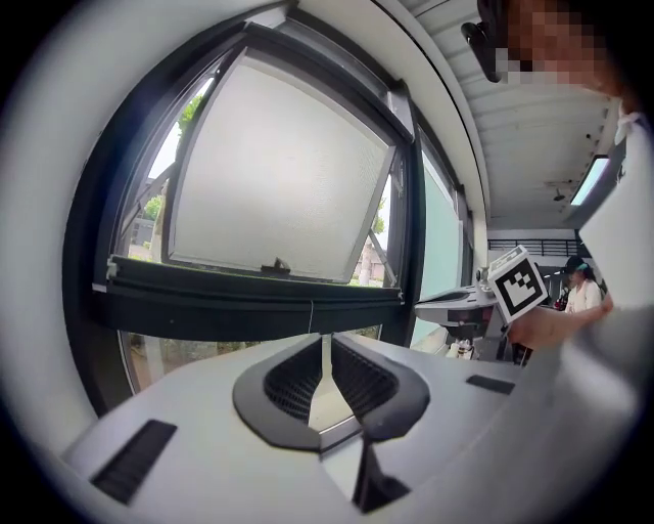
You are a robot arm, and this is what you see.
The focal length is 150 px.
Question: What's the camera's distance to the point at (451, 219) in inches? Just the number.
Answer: 53.4

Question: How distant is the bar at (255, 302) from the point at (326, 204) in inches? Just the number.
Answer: 20.1

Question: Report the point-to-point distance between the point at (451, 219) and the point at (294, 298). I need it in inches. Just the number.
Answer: 72.2

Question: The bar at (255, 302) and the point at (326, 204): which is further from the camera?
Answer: point at (326, 204)

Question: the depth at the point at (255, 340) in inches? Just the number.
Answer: 10.8

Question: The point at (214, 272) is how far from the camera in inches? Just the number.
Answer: 8.9

